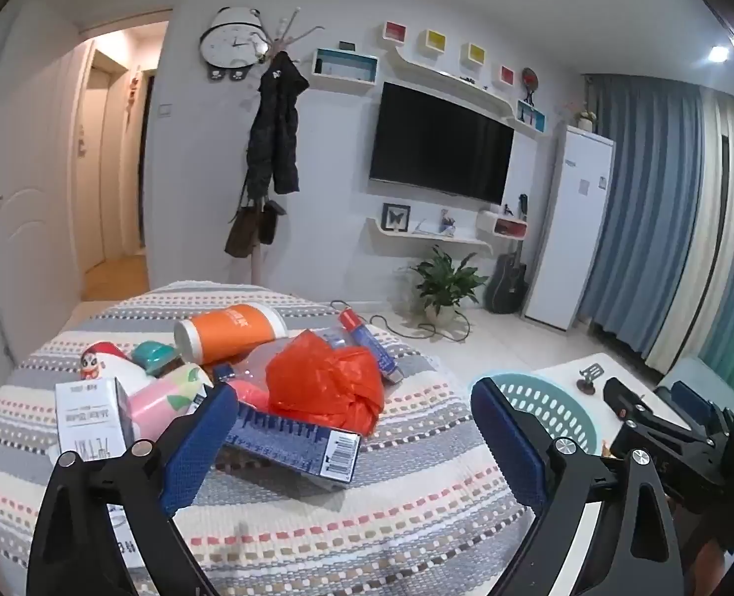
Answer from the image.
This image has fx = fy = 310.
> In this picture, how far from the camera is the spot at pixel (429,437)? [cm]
around 28 cm
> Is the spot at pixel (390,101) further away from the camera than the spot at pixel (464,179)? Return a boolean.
false
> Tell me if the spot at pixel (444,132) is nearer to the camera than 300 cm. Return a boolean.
true
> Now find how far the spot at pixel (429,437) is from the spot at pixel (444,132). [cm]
around 191 cm
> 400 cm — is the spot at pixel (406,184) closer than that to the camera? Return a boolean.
true
